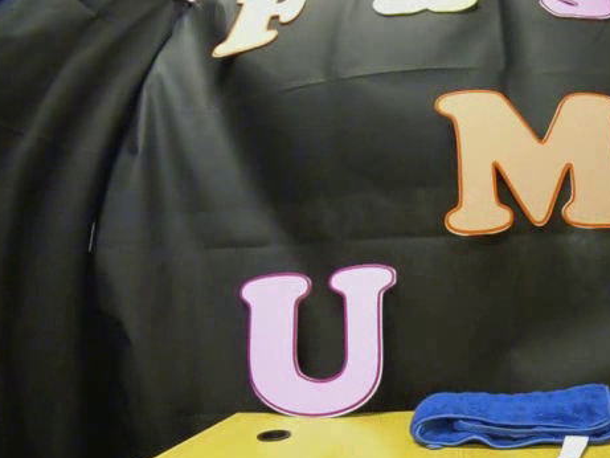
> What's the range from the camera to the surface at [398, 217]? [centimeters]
Its depth is about 79.3 centimeters.
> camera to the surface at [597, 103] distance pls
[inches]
Its depth is about 27.0 inches.
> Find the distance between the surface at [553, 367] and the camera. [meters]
Looks like 0.628 meters.
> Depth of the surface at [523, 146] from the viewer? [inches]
The camera is 27.6 inches from the surface at [523, 146].
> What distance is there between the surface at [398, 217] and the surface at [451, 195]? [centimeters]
Just about 11.0 centimeters.
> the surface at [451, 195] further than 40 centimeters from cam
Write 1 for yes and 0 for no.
1
